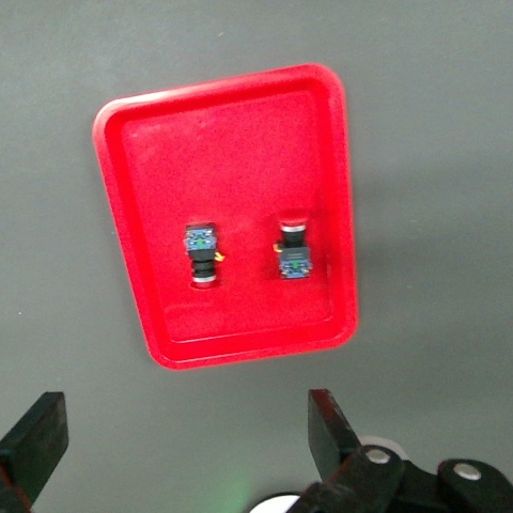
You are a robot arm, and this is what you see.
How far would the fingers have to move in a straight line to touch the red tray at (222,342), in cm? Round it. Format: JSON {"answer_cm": 39}
